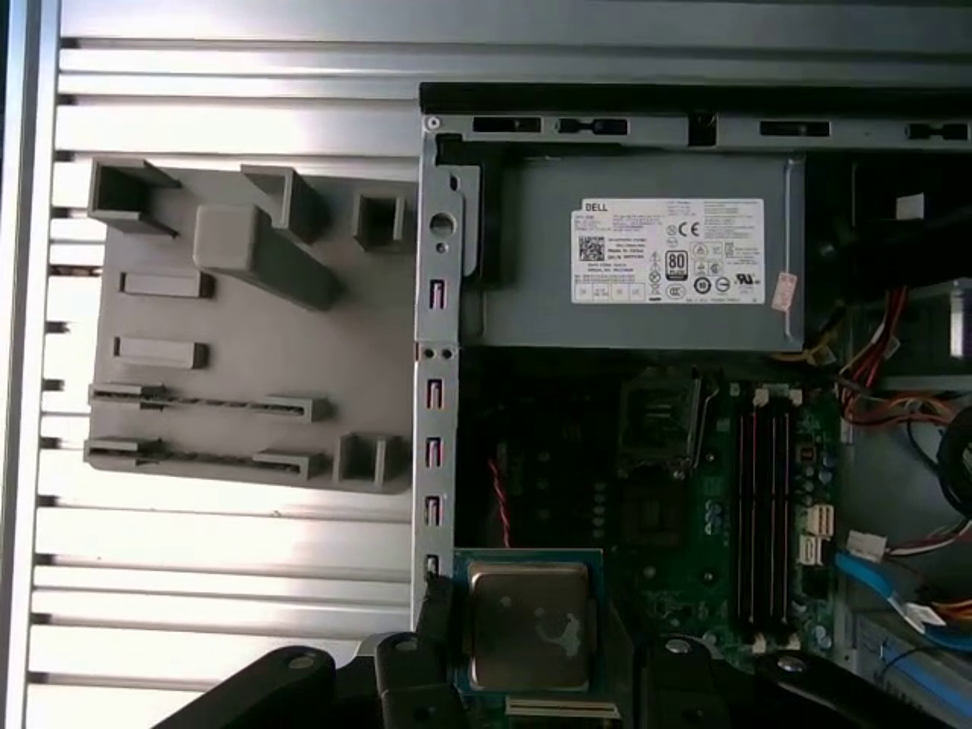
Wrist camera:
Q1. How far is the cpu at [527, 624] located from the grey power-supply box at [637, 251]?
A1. 0.154 meters

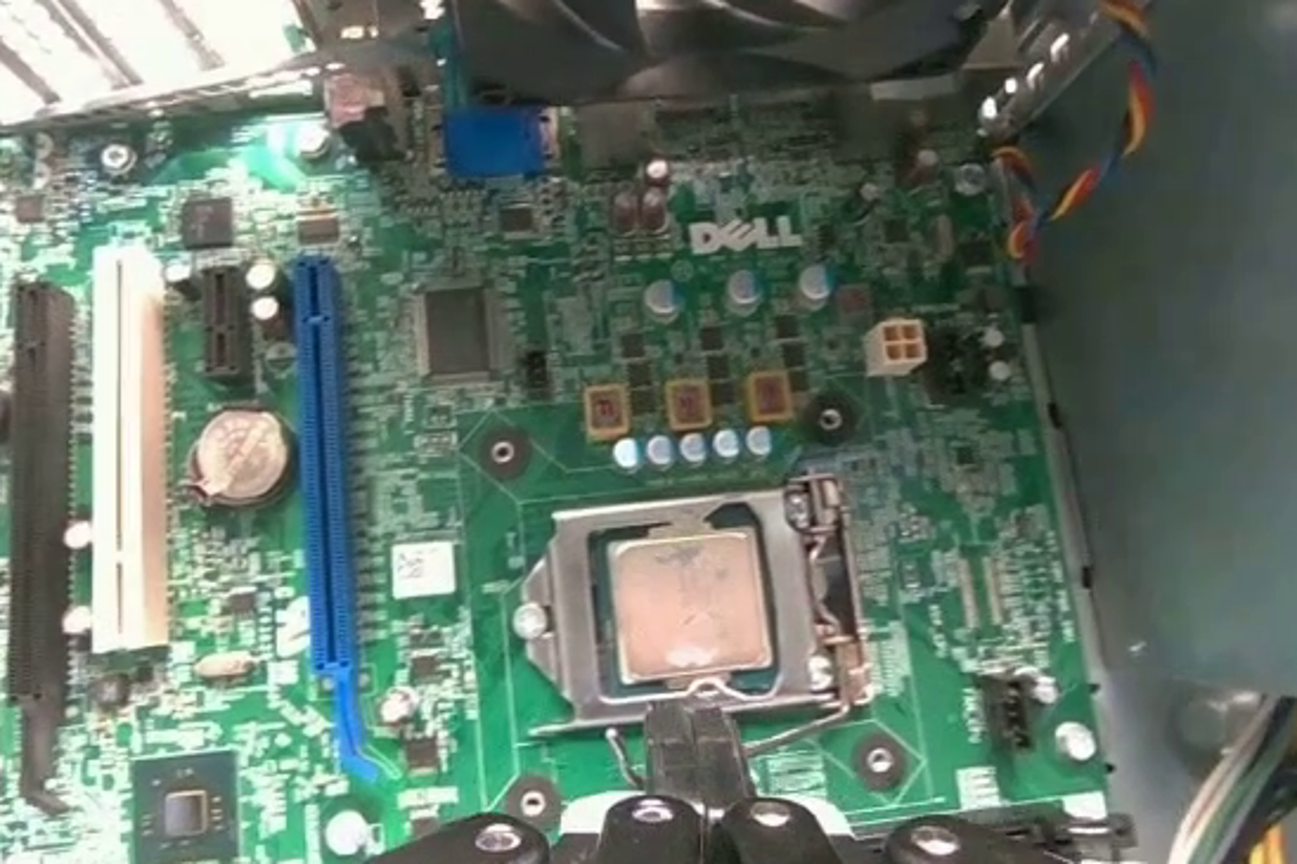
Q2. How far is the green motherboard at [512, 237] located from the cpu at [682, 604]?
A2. 0.092 meters

